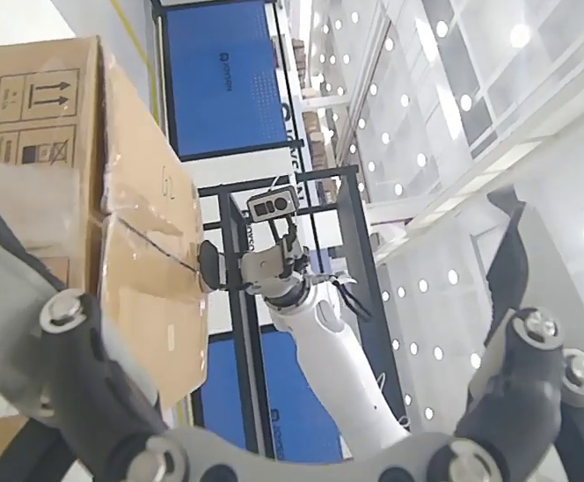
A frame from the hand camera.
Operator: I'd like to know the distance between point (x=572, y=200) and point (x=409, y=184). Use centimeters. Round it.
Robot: ~200 cm
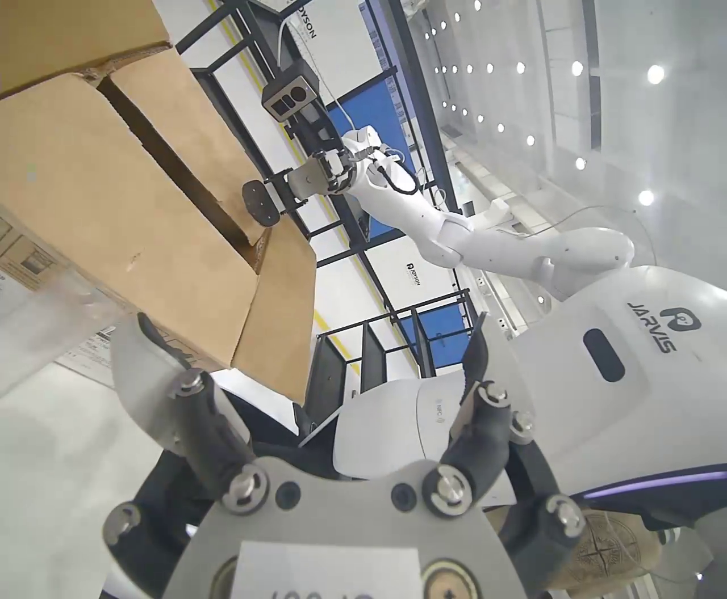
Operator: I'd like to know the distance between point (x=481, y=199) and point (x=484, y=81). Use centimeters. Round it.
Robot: ~203 cm
